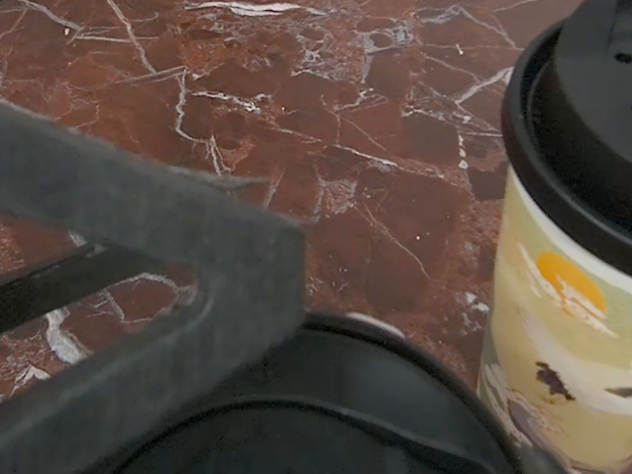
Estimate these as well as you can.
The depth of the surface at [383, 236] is 14.0 in.
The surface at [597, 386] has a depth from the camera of 7.5 in.
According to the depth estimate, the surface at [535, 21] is 18.4 in from the camera.
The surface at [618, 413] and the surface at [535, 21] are 13.7 in apart.
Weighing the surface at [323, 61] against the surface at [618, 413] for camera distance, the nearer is the surface at [618, 413].
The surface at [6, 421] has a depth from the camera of 2.9 in.
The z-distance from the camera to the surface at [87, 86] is 17.6 in.
